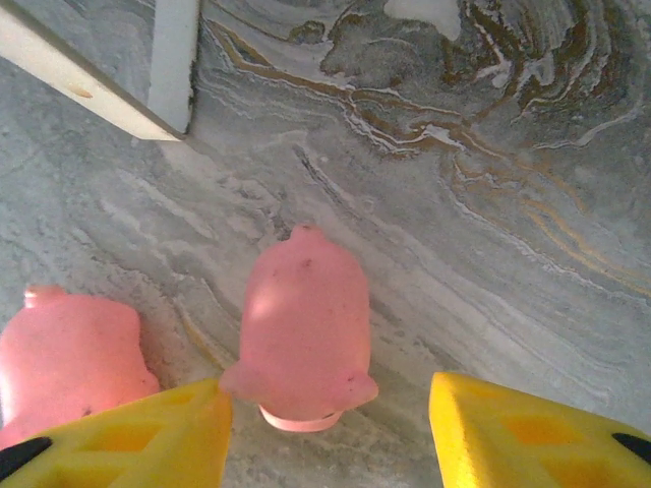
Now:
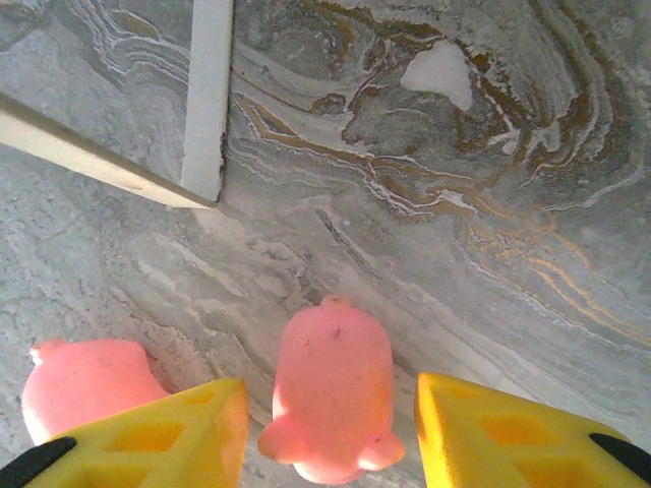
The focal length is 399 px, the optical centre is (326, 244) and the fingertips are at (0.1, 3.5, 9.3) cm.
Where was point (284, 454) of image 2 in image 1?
[248, 395]
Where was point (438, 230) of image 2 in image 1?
[422, 168]
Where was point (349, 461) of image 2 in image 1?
[318, 401]
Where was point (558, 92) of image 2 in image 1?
[554, 21]
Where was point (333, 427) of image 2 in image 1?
[301, 366]
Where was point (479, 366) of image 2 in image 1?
[463, 313]
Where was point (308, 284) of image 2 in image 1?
[283, 224]
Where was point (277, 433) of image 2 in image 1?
[241, 373]
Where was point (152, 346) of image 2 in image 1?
[115, 290]
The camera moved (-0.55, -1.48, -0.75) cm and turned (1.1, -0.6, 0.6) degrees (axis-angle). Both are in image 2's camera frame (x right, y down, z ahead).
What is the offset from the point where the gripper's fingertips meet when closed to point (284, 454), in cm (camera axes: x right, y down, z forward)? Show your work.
In image 1: (248, 395)
Lens distortion: small
Corrected for the turn = (248, 395) rotated by (-1.1, 0.6, -0.6) degrees = (253, 404)
Disparity in y = 404 - 454 = -50 px
Pixels from centre = 404 - 244 = 160 px
Depth = (focal length * move down - pixels from centre * move ahead) / disparity = (399 * (-1.48) - 160 * (-0.75)) / (-50) = (-590.52 - (-120)) / (-50) = -470.52 / (-50) = 9.4 cm
Right of the camera = (x - centre x) * depth / focal length = (284 - 326) * 9.4 / 399 = -1.0 cm
Down from the camera = (y - centre y) * depth / focal length = (454 - 244) * 9.4 / 399 = 4.9 cm
Offset = (right, down, depth) - fingertips = (-1.0, 4.9, 9.4) - (0.1, 3.5, 9.3) = (-1.1, 1.4, 0.1) cm
Between the fingers? maybe
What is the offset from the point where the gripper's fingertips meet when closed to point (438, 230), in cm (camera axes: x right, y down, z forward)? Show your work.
In image 1: (422, 168)
Lens distortion: small
Corrected for the turn = (422, 168) rotated by (-1.1, 0.6, -0.6) degrees = (425, 175)
Disparity in y = 175 - 230 = -55 px
Pixels from centre = 175 - 244 = -69 px
Depth = (focal length * move down - pixels from centre * move ahead) / disparity = (399 * (-1.48) - (-69) * (-0.75)) / (-55) = (-590.52 - 51.75) / (-55) = -642.27 / (-55) = 11.7 cm
Right of the camera = (x - centre x) * depth / focal length = (438 - 326) * 11.7 / 399 = 3.3 cm
Down from the camera = (y - centre y) * depth / focal length = (230 - 244) * 11.7 / 399 = -0.4 cm
Offset = (right, down, depth) - fingertips = (3.3, -0.4, 11.7) - (0.1, 3.5, 9.3) = (3.2, -3.9, 2.4) cm
Between the fingers? no
